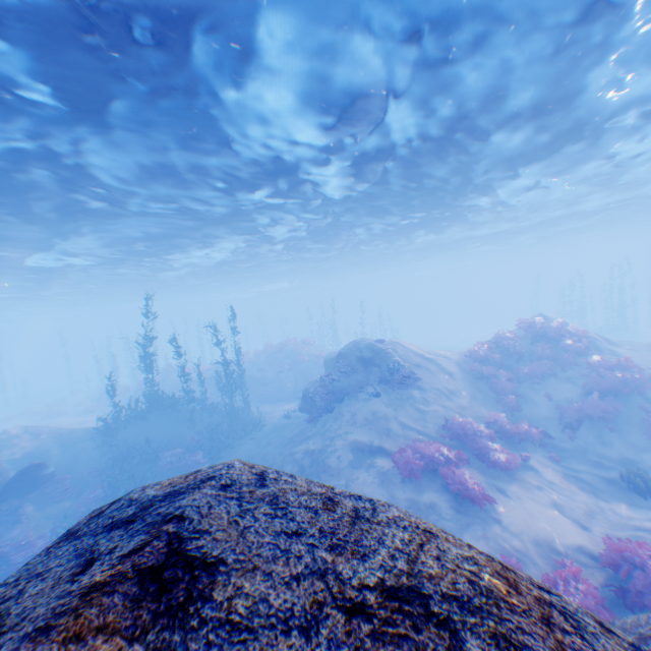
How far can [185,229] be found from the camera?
66.1ft

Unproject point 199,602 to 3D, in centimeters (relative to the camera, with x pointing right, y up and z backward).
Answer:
(-54, -120, -140)

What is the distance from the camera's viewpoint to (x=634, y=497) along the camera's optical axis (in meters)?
10.7

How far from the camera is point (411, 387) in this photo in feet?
51.4

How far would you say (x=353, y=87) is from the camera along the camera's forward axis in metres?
9.39

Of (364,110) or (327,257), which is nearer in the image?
(364,110)

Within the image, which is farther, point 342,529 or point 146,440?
point 146,440

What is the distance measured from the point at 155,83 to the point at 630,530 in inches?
700

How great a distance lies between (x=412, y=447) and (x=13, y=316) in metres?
68.8

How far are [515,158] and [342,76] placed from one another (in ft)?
37.2

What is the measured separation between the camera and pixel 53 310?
172ft

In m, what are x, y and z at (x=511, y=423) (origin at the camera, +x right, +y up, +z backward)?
(8.19, -4.33, -14.36)

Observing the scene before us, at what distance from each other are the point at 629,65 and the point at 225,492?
1565cm

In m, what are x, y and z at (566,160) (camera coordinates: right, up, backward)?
(12.58, 8.64, -17.02)

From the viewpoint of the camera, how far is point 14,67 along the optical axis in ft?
23.9

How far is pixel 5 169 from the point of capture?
11.2 m

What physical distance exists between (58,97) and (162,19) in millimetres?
3881

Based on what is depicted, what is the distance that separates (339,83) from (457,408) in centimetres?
1309

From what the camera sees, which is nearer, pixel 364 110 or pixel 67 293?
pixel 364 110

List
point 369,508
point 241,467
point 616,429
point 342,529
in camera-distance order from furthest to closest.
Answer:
1. point 616,429
2. point 241,467
3. point 369,508
4. point 342,529

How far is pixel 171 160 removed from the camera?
1198 centimetres

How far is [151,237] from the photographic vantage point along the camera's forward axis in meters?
20.9

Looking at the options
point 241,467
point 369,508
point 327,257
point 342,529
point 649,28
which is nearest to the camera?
point 342,529
